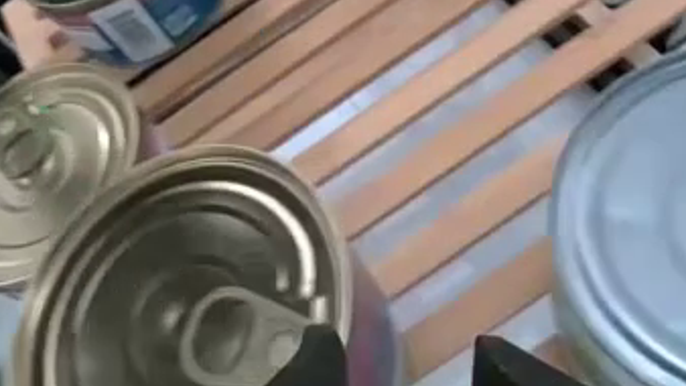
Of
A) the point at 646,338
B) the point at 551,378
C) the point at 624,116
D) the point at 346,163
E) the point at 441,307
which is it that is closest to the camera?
the point at 551,378

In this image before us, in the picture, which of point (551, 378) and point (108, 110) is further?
point (108, 110)

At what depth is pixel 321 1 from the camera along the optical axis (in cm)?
28.9

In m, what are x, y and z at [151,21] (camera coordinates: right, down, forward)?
(-0.078, -0.069, 0.274)

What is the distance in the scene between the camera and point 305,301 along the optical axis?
0.140 meters

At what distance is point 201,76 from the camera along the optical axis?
28.3cm

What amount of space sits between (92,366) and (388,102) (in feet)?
0.468

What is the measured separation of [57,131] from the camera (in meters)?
0.229

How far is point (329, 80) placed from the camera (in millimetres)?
259

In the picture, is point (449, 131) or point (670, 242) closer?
point (670, 242)

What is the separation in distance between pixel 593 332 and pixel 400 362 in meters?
0.072

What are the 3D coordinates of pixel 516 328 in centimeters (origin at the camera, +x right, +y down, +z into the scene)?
(5.2, 4.0, 19.3)

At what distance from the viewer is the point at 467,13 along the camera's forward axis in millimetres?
258

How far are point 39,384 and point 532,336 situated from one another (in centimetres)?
13.3

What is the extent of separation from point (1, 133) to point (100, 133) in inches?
1.73

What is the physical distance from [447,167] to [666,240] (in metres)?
0.106

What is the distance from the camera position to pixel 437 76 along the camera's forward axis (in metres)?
0.246

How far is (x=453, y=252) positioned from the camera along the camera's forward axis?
21.0 cm

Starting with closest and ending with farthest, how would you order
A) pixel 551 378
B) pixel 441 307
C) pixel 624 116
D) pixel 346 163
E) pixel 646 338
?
pixel 551 378 → pixel 646 338 → pixel 624 116 → pixel 441 307 → pixel 346 163

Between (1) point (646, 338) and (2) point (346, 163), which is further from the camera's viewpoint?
(2) point (346, 163)

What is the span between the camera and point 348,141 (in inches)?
9.57

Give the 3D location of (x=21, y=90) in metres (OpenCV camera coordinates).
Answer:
(-0.118, -0.037, 0.245)

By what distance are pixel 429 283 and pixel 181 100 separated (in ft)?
0.453
